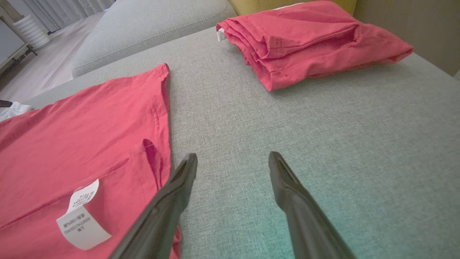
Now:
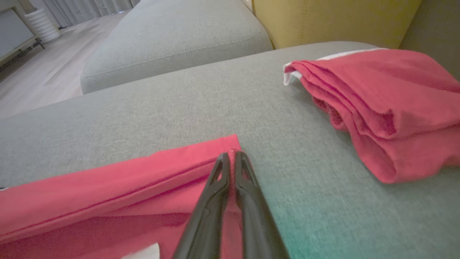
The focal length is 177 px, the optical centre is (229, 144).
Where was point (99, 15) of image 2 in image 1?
[85, 15]
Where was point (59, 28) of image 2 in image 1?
[48, 33]
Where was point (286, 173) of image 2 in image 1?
[210, 97]
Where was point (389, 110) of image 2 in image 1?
[263, 37]
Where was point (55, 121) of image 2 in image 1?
[52, 96]
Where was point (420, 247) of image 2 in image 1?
[289, 126]
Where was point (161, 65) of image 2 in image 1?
[139, 49]
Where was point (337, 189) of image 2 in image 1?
[241, 101]
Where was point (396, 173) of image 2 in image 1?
[271, 80]
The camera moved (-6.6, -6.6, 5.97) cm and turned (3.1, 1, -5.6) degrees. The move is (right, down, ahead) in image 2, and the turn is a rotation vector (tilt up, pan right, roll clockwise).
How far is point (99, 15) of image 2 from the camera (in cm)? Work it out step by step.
Match in image 1: (85, 15)
Lens distortion: too large to triangulate
Estimated depth ≈ 282.9 cm
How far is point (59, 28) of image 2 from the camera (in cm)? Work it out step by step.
Match in image 1: (48, 33)
Lens distortion: too large to triangulate
Estimated depth ≈ 285.2 cm
